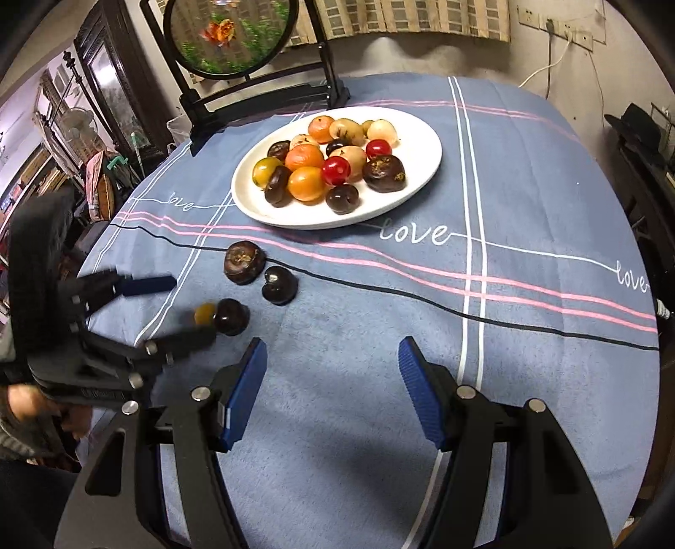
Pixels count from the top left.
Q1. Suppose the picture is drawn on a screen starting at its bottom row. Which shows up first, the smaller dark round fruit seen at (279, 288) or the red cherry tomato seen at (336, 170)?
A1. The smaller dark round fruit

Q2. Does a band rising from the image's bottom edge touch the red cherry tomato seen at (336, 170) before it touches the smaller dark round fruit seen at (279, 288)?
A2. No

